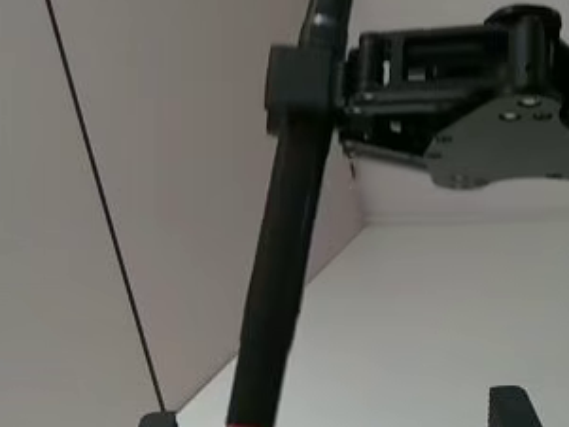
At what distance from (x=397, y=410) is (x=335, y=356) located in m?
0.103

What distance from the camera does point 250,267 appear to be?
66.5 cm

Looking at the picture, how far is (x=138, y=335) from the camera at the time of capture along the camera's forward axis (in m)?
0.532

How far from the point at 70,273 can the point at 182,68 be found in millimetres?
191

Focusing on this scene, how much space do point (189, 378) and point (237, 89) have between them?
0.247m

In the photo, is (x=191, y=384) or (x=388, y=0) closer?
(x=191, y=384)

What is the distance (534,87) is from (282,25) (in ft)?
1.824

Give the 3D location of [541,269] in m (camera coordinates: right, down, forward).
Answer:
(0.238, 0.051, 0.686)

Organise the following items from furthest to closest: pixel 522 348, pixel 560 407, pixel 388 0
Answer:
pixel 388 0
pixel 522 348
pixel 560 407

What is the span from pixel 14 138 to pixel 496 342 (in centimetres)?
38.5

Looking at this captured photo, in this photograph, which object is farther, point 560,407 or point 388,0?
point 388,0

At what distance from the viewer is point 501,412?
0.170 metres

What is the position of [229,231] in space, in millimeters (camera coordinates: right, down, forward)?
(-46, 15, 638)

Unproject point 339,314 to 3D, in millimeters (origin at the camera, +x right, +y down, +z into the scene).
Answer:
(50, 92, 684)

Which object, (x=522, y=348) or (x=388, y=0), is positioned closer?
(x=522, y=348)

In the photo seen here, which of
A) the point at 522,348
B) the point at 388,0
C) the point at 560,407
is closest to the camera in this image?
the point at 560,407

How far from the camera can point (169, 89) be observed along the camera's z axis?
566 mm

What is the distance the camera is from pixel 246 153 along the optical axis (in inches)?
26.16

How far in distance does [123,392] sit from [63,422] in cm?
5.5

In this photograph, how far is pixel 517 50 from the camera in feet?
0.636

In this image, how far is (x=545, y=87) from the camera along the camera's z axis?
0.645ft

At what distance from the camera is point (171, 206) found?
0.567 meters

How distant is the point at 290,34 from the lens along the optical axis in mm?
742
